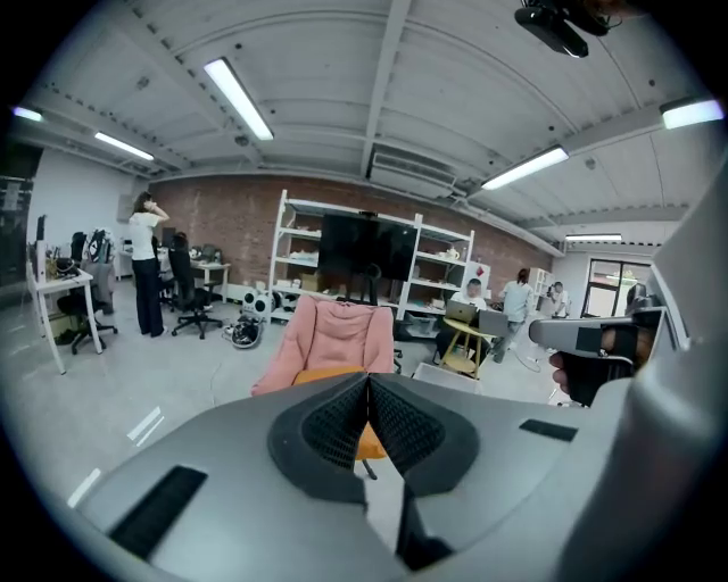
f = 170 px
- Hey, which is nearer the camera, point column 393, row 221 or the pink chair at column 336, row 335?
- the pink chair at column 336, row 335
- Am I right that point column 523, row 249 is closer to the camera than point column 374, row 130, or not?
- no
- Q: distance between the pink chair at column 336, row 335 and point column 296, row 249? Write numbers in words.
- two hundred twenty-one centimetres
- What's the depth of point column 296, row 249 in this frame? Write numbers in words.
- two hundred seventy-seven centimetres
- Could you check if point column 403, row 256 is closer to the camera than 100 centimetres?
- no
